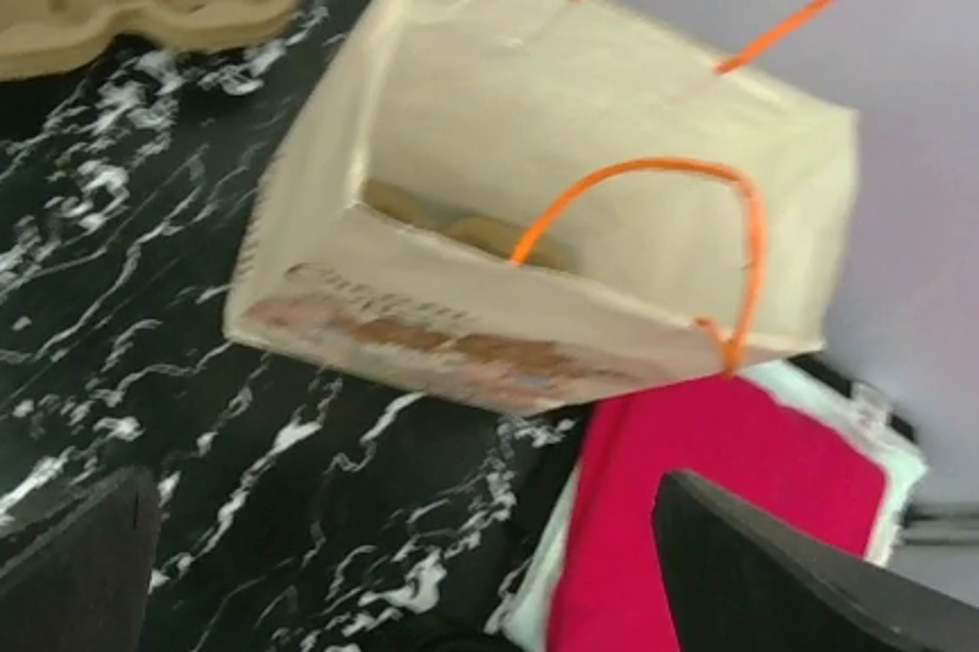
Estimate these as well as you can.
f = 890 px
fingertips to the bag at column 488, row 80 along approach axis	0.290 metres
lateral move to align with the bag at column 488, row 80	right by 0.037 metres
